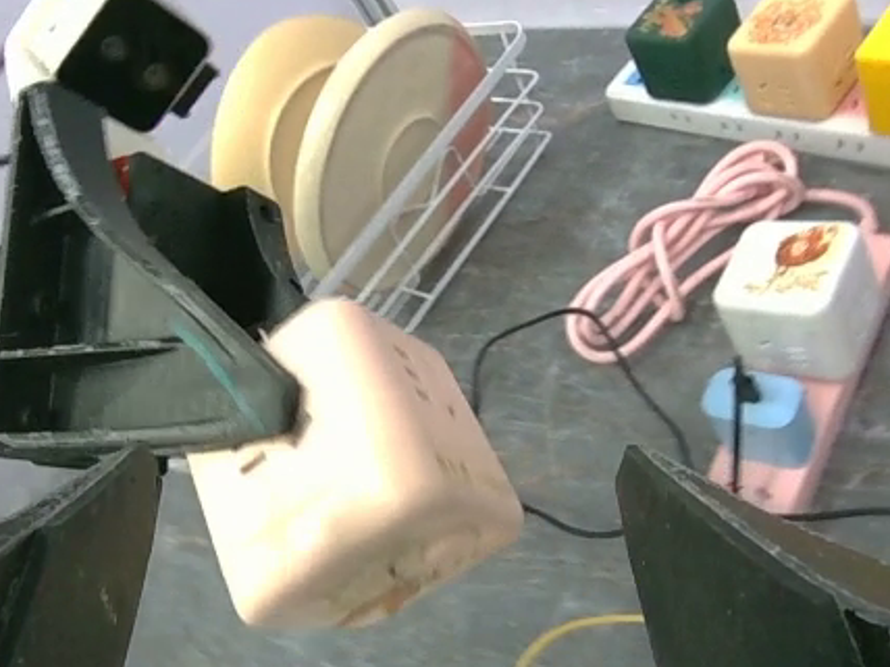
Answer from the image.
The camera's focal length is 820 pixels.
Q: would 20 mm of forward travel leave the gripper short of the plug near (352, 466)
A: no
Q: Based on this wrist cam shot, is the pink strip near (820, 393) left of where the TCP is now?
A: no
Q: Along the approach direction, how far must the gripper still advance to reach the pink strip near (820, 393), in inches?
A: around 6.5 in
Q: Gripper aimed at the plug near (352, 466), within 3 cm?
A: yes
